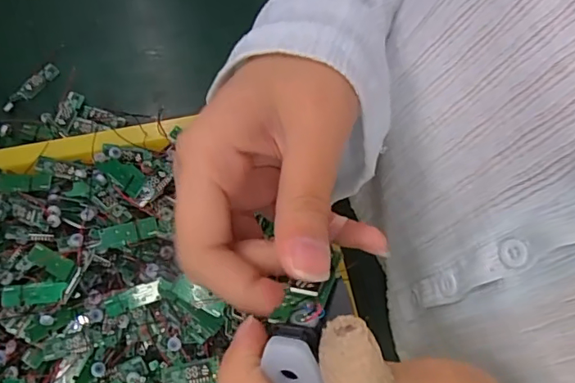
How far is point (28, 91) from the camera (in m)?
0.39
